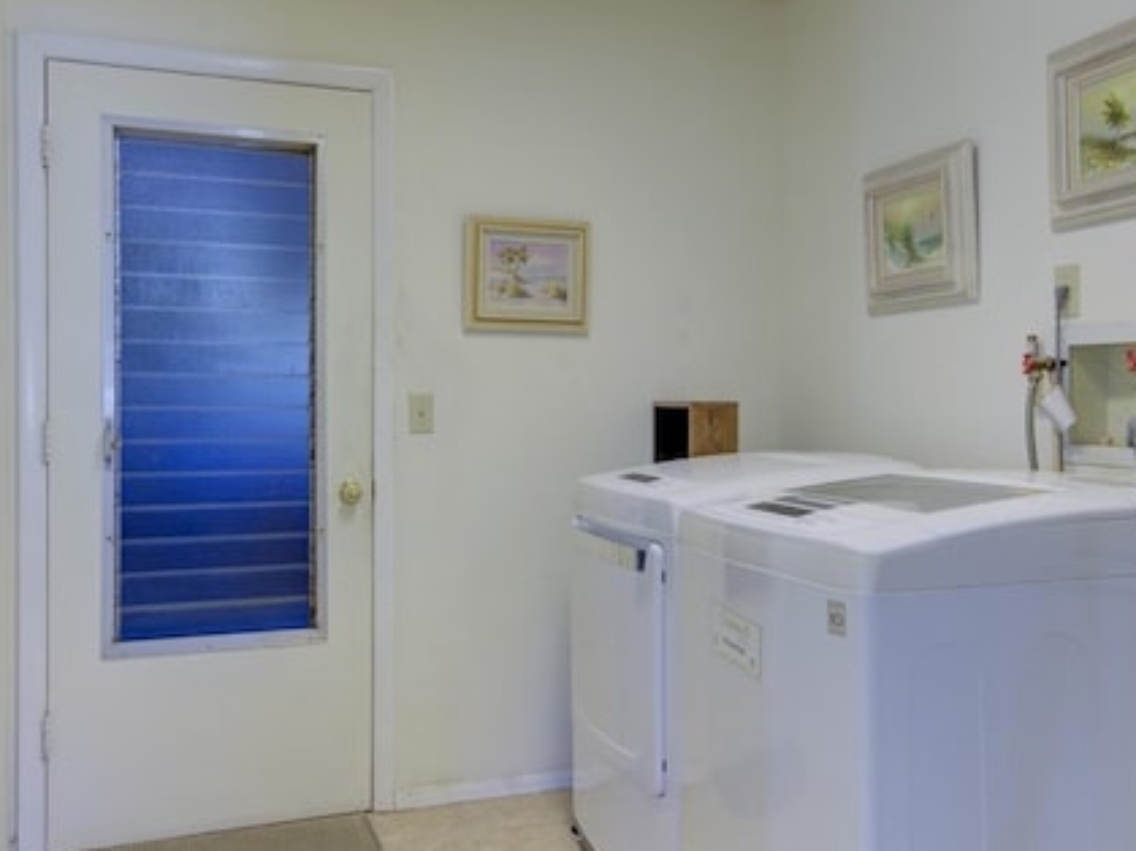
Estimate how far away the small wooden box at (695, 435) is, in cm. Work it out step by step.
Endpoints: (652, 431), (739, 431)
True size: about 24.6 cm
Size in pixels = 739 - 652 = 87 px
Focal length: about 990 px
Depth = focal length * true size / size in pixels = 990 * 24.6 / 87 = 279.9 cm
